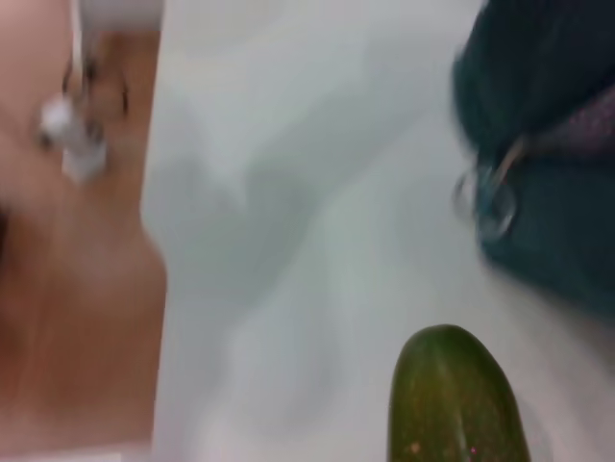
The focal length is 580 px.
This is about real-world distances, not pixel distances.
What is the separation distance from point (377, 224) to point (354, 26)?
16.6 centimetres

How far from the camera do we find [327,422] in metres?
0.280

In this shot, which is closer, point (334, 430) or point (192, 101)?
point (334, 430)

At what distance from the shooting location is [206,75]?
412 mm

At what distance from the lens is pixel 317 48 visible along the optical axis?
0.412 m

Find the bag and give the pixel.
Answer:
[548,144]

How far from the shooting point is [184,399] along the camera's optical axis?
294mm

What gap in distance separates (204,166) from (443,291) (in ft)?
0.555

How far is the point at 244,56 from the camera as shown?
0.417m

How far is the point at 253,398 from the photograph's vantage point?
0.290 m

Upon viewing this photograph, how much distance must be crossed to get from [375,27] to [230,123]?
0.127 m

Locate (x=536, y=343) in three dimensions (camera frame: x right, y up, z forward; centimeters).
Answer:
(11.0, -5.4, 28.9)

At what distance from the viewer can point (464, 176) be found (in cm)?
34.4

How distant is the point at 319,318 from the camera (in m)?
0.308

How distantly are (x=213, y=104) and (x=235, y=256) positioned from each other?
0.122 metres

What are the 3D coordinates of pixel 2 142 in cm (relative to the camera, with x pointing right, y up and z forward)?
(-63.3, 18.3, 119.6)

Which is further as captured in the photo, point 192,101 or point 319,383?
point 192,101

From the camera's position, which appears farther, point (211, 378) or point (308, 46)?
point (308, 46)
